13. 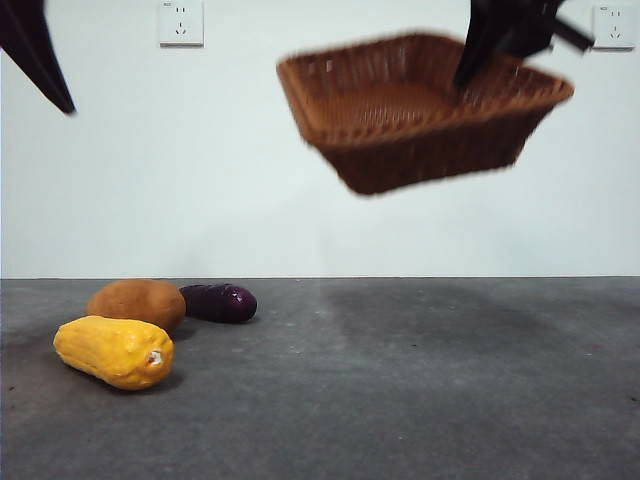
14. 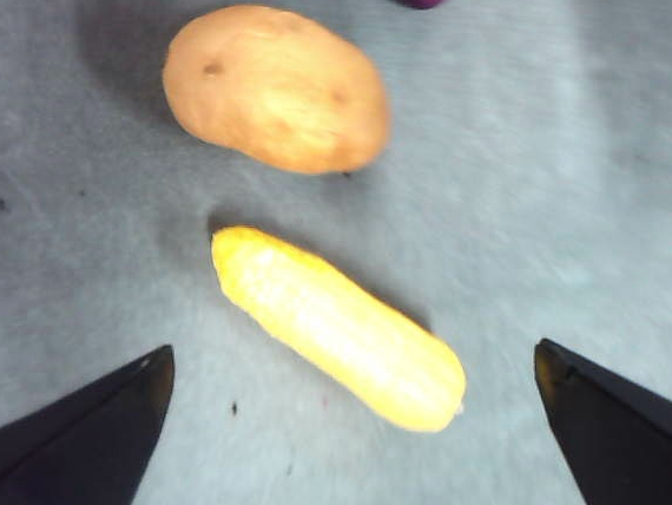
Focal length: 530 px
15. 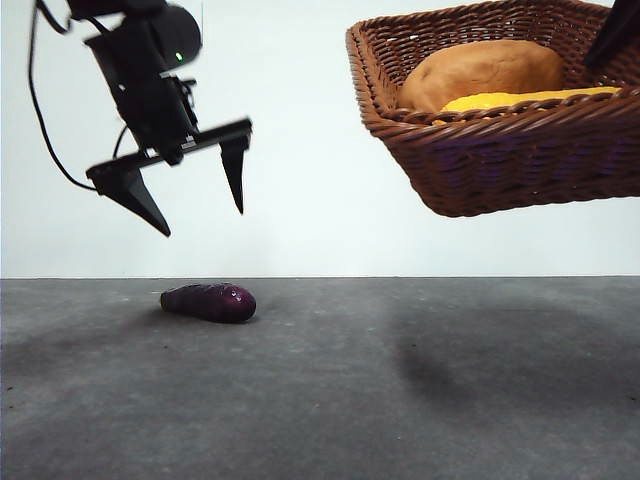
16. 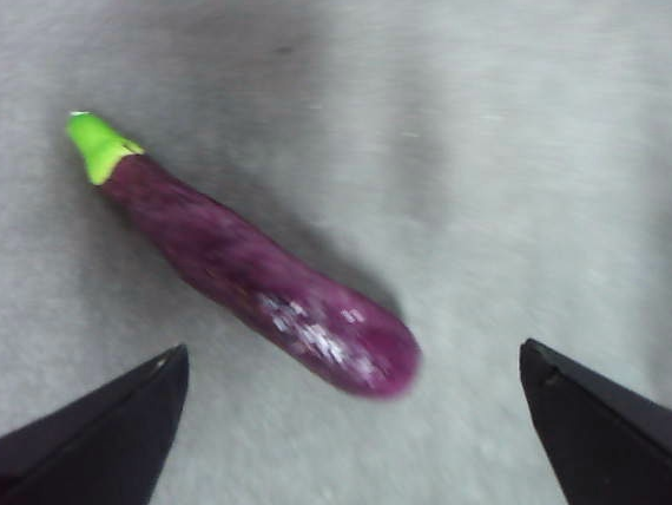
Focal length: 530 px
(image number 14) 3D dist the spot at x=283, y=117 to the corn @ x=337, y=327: 87 millimetres
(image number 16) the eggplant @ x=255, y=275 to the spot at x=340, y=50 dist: 128 millimetres
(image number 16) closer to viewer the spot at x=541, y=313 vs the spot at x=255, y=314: the spot at x=255, y=314
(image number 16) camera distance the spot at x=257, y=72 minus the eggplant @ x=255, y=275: 46 millimetres
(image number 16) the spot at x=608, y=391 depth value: 100 millimetres
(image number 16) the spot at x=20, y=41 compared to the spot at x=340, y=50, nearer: the spot at x=20, y=41
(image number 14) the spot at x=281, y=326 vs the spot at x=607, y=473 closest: the spot at x=607, y=473
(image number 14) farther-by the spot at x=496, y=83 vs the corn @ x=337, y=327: 86 millimetres
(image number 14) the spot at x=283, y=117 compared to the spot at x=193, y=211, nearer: the spot at x=283, y=117
